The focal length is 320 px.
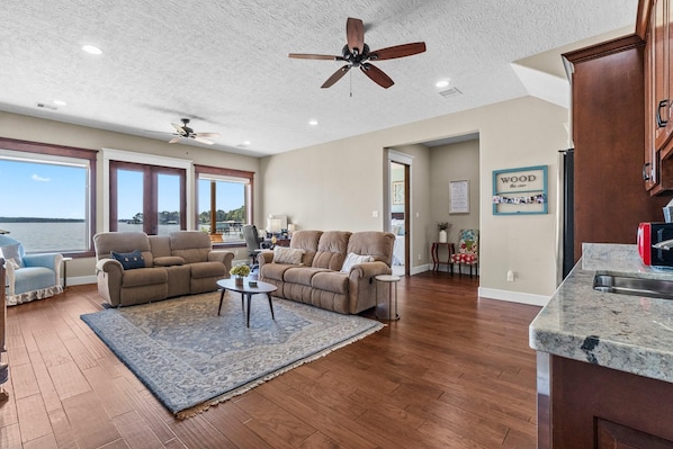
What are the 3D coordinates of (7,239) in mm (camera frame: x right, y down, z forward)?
(-4869, 219, 4605)

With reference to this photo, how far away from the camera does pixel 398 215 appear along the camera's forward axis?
24.2 feet

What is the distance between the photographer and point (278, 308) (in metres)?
4.01

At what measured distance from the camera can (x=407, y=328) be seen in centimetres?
341

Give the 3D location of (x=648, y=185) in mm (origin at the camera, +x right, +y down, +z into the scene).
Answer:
(1550, -195, 1607)

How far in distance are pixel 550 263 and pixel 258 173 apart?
6800 mm

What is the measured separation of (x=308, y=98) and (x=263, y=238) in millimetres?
4060

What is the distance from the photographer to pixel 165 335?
3.10 m

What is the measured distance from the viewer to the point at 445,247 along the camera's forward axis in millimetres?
7057

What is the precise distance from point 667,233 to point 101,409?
10.4ft

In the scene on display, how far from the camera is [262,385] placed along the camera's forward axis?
2.23 metres

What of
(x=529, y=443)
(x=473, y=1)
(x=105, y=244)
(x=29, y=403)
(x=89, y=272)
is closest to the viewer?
(x=529, y=443)

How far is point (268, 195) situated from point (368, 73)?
5720mm

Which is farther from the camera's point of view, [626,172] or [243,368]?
[243,368]

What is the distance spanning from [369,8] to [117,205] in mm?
5852

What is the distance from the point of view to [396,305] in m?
3.97

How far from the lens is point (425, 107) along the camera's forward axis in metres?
4.86

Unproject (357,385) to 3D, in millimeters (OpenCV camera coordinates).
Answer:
(146, 1141, 2242)

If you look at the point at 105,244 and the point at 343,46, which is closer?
the point at 343,46

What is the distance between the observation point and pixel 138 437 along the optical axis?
5.53 ft

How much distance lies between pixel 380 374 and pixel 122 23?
3638 mm

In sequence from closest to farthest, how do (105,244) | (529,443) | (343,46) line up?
1. (529,443)
2. (343,46)
3. (105,244)
